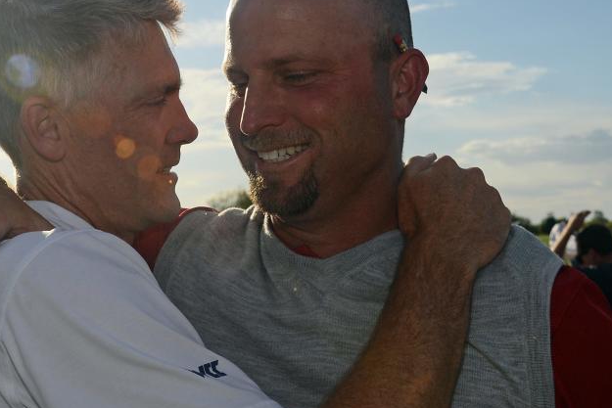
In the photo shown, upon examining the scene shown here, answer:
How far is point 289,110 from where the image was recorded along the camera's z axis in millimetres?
2579

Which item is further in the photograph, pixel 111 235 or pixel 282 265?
pixel 282 265

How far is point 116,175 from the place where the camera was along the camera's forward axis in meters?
2.18

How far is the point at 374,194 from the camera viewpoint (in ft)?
8.76

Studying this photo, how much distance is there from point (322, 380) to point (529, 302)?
543mm

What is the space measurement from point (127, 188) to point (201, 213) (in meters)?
0.75

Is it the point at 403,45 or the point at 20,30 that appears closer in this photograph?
the point at 20,30

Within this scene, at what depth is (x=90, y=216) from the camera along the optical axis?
2.21m

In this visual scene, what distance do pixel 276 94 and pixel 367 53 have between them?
0.94 feet

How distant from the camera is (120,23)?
2.09 m

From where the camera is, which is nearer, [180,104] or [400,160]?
[180,104]

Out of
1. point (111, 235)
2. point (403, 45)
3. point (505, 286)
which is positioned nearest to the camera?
point (111, 235)

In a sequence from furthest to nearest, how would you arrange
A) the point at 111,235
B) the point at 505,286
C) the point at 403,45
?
the point at 403,45, the point at 505,286, the point at 111,235

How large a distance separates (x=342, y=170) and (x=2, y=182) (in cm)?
92

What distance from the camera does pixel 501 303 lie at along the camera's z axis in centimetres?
223

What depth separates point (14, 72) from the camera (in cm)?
206

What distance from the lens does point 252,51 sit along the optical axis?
259 centimetres

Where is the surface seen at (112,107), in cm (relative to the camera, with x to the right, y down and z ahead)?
(-44, -22, 210)

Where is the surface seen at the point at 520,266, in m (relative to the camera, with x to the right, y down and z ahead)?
(0.52, 0.15, 2.27)

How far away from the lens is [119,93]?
82.5 inches

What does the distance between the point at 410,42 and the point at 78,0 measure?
44.4 inches

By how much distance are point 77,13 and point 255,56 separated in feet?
2.18

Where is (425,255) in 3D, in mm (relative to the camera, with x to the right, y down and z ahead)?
(280, 122, 2169)
